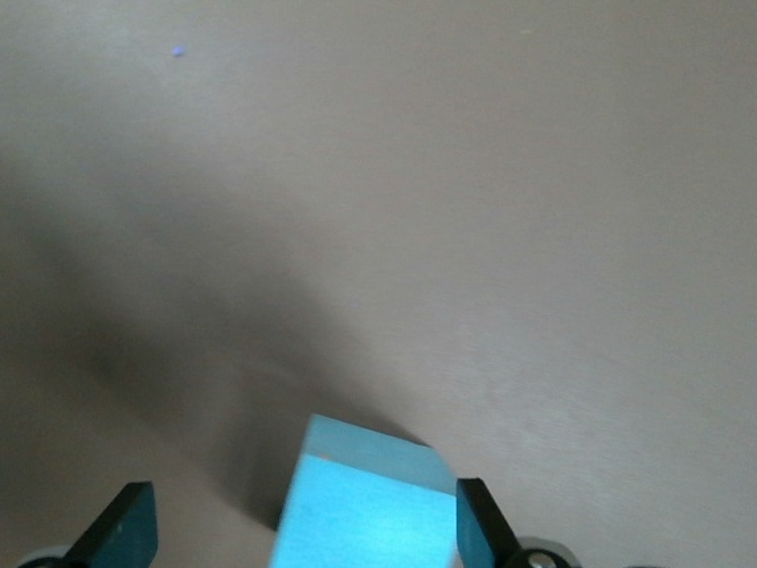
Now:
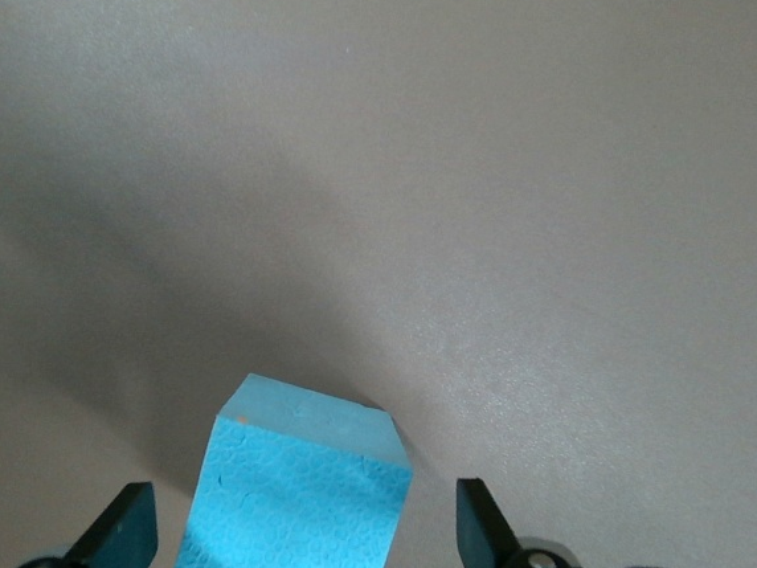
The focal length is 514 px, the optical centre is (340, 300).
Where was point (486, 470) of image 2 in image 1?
[522, 501]
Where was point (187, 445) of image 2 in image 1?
[259, 476]
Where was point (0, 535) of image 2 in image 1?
hidden
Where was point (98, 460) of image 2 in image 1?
[182, 488]
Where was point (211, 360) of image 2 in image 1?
[281, 402]
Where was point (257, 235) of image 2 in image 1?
[322, 294]
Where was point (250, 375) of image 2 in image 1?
[316, 415]
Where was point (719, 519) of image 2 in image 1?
[735, 549]
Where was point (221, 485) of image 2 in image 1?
[307, 512]
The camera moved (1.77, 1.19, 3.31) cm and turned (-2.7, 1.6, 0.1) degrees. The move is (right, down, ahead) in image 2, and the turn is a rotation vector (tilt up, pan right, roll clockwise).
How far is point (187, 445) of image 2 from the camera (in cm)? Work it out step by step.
Same point in image 1: (259, 476)
Lens distortion: small
Corrected for the turn = (259, 476) rotated by (2.7, -1.6, -0.1) degrees = (246, 450)
Shift in x = 246 − 187 = 59 px
Pixels from centre = 246 − 340 = -94 px
Depth = (focal length × move right − pixels from centre × move ahead) / shift = (514 × 1.77 − (-94) × 3.31) / 59 = (909.78 − (-311.14)) / 59 = 1220.92 / 59 = 20.7 cm
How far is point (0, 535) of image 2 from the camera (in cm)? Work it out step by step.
Same point in image 1: hidden, so can't triangulate
Depth by eye ≈ 20.5 cm
